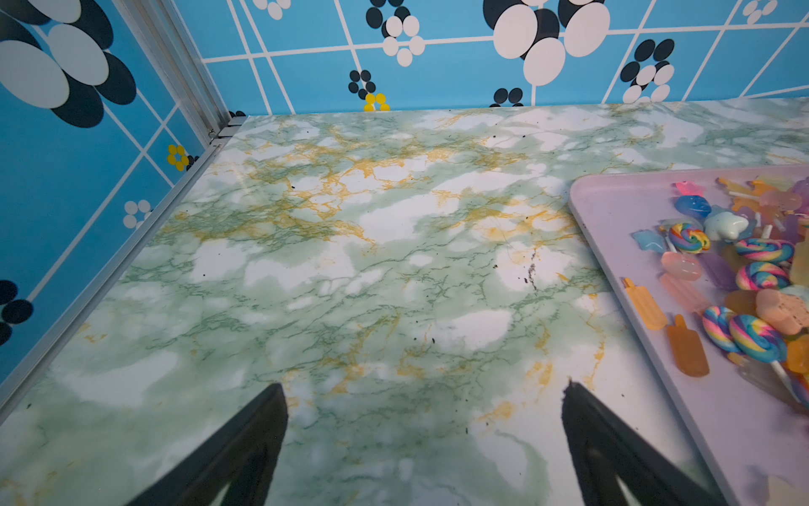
| horizontal and vertical end effector correction for the lilac tray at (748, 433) (cm; use signs: + is right and up) | 17, -6 |
| the lilac tray observed depth (cm) | 15 |
